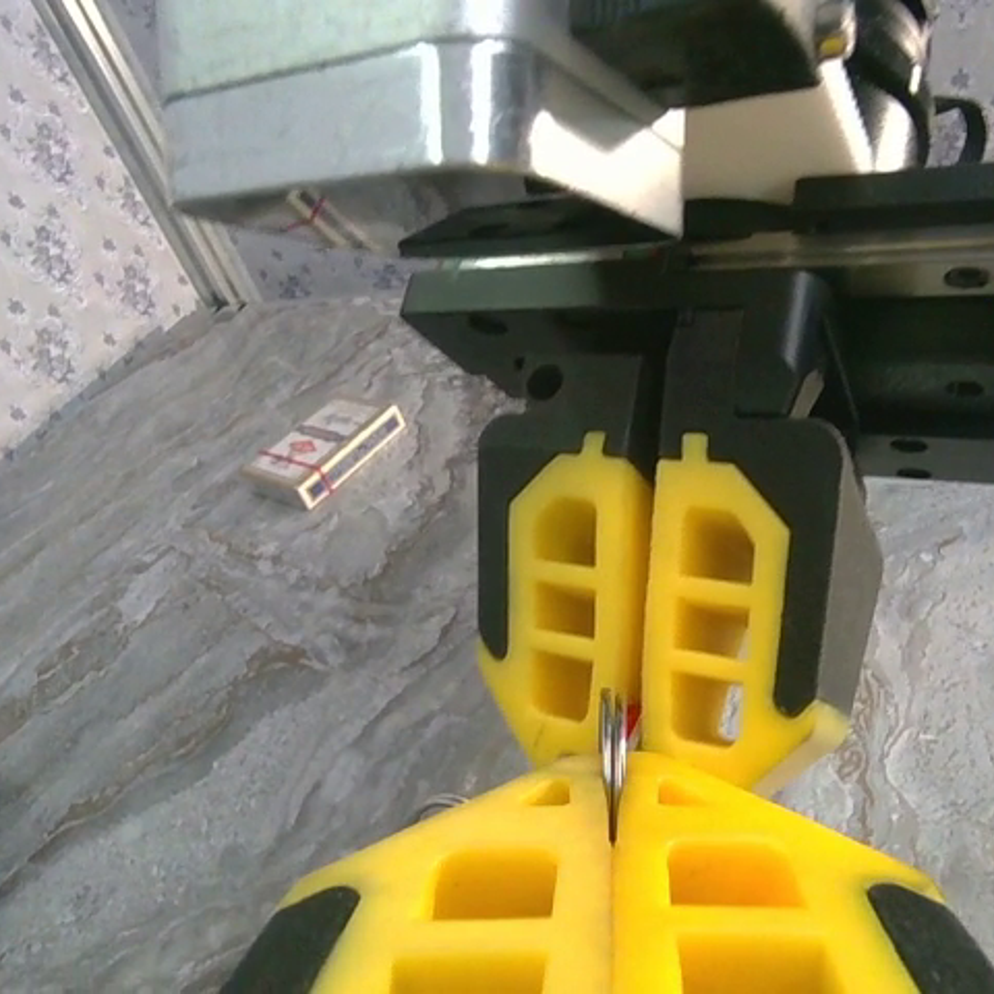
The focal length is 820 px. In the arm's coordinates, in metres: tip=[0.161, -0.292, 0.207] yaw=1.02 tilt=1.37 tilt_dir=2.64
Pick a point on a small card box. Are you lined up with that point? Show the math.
Small card box: pixel (328, 448)
Spot straight below the gripper: below the image
Offset right in the image ≈ -0.210 m
Offset up in the image ≈ 0.361 m
Image right, in the arm's axes = (cos(yaw), sin(yaw)) = (cos(1.02), sin(1.02)) = (0.523, 0.852)
Image up, in the arm's axes = (-sin(yaw), cos(yaw)) = (-0.852, 0.523)
Move = offset right × image right + offset up × image up = -0.210 × (0.523, 0.852) + 0.361 × (-0.852, 0.523) = (-0.417, 0.010) m
Target = tip + move = (0.161, -0.292) + (-0.417, 0.010) = (-0.256, -0.282) m
Distance to move = √((-0.417)² + 0.010²) = 0.417 m
Lined up (within 0.02 m)? 0.417 ≥ 0.02, so no
